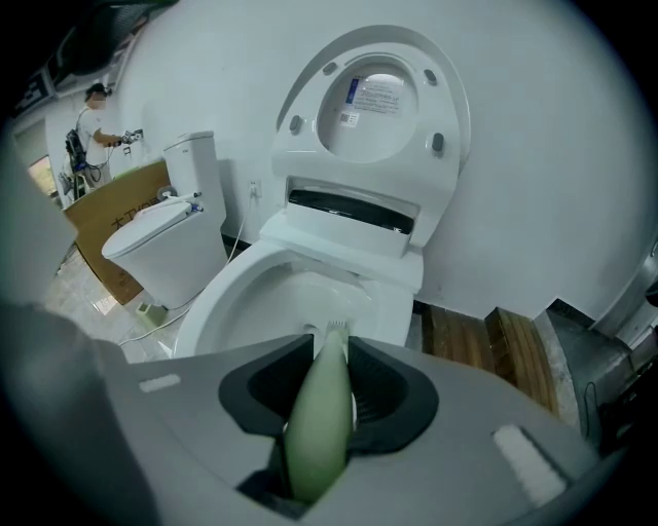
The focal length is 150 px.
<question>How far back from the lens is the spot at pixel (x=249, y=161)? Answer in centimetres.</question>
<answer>The spot at pixel (x=249, y=161) sits about 56.1 cm away.</answer>
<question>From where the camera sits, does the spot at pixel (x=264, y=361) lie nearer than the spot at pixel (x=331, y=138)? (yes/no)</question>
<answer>Yes</answer>
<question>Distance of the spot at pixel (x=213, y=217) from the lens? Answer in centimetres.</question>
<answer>59.3 cm or so.</answer>
